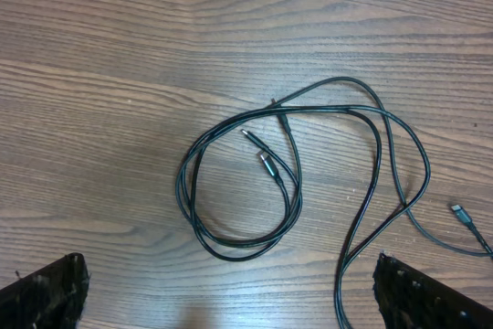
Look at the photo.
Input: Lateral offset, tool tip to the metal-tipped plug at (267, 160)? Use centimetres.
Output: 4 cm right.
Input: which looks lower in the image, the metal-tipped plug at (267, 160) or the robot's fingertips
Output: The robot's fingertips.
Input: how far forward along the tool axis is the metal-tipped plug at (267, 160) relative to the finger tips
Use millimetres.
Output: Around 231 mm.
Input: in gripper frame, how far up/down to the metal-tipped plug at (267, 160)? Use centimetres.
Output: 7 cm down.
